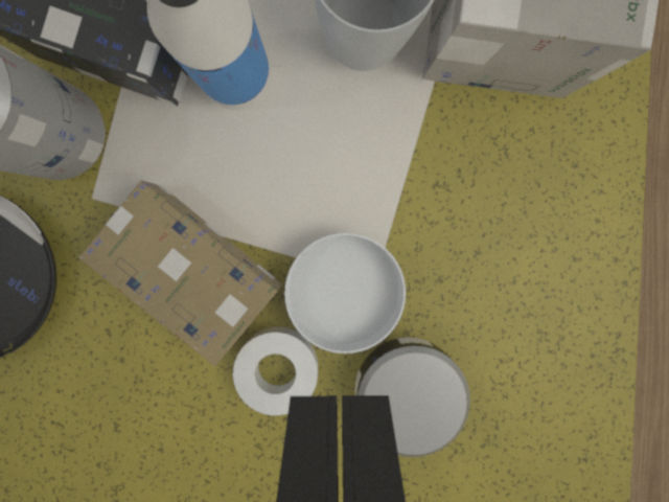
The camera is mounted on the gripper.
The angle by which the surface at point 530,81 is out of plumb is 0 degrees.
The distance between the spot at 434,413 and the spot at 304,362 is 10.4 cm.
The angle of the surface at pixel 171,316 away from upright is 90 degrees.
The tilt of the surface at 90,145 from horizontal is 90 degrees.
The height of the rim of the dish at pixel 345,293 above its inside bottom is 2.2 cm.
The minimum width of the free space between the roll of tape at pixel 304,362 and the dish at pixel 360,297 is 0.6 cm.
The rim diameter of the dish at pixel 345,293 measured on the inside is 8.7 cm.
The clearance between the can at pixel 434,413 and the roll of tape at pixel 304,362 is 3.2 cm.
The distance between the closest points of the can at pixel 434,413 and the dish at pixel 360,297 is 0.9 cm.
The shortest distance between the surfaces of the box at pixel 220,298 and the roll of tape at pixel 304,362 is 0.7 cm.
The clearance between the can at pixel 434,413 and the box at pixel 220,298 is 8.9 cm.
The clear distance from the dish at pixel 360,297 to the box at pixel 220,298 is 0.5 cm.
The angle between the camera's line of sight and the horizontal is 87 degrees.
